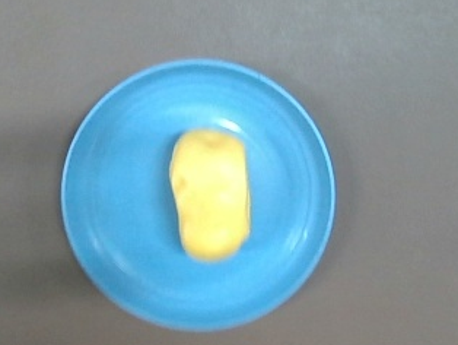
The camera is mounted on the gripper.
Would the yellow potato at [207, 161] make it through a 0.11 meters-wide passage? Yes.
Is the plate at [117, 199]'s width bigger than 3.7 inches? Yes.
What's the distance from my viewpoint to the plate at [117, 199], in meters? 0.425
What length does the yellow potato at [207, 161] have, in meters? 0.092
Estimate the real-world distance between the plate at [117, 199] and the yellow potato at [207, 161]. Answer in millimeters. 83
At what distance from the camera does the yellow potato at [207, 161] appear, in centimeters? 38.2
